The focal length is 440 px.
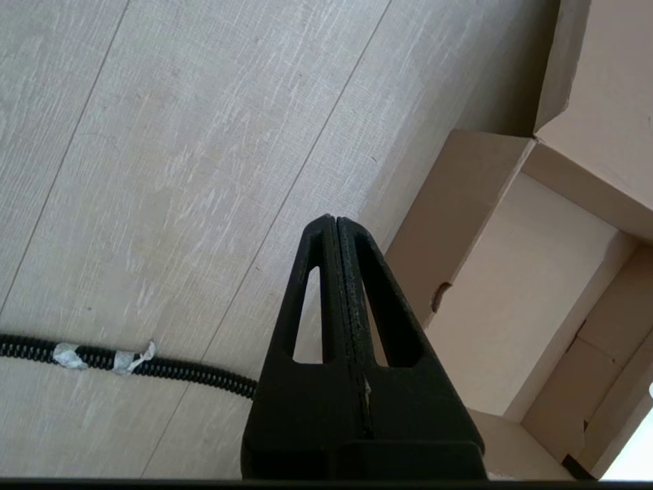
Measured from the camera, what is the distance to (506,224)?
0.533m

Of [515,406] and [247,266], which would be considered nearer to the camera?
[247,266]

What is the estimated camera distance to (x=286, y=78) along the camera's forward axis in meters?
0.428

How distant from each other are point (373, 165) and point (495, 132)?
0.149 metres

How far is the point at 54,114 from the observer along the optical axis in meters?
0.375

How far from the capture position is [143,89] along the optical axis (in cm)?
39.1

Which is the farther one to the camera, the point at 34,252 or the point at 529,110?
the point at 529,110

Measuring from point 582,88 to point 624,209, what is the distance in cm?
14.7

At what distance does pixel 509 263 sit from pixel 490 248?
0.038 meters

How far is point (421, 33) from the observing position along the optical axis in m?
0.456

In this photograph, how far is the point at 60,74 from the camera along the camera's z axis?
36.8 centimetres

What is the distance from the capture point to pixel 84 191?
0.396 m

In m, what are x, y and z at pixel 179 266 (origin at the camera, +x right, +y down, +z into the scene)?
(-0.150, 0.022, 0.439)

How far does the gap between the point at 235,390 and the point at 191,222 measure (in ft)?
0.627

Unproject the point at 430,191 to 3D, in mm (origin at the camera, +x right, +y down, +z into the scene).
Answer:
(109, -57, 476)

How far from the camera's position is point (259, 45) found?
0.413 meters

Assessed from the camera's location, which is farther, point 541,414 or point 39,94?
point 541,414

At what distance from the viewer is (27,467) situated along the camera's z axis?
1.419 ft

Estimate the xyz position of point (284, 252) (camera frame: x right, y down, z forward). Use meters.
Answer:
(-0.046, 0.008, 0.469)

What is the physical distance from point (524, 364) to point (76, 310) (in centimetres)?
54.8

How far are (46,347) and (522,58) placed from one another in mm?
580
